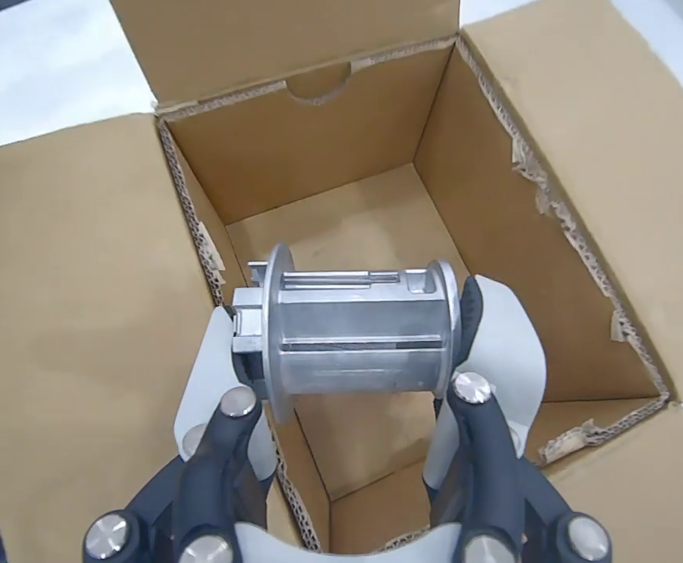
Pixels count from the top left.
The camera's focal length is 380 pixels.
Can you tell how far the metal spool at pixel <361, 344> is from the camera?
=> About 106 mm from the camera.
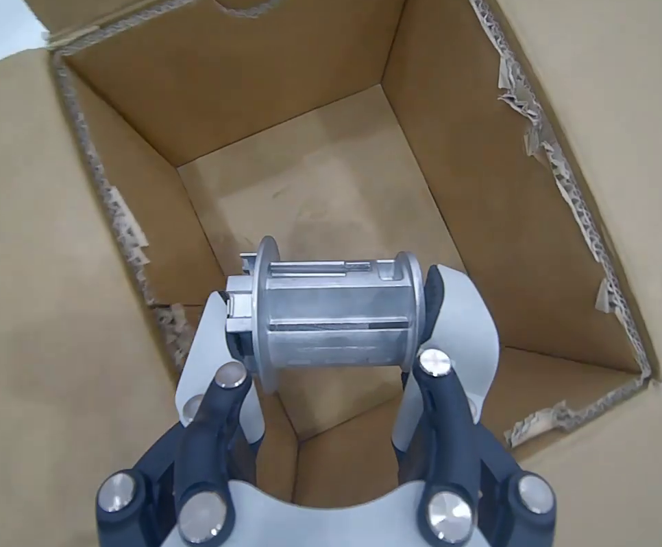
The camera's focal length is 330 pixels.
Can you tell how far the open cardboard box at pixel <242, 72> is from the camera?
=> About 233 mm from the camera.
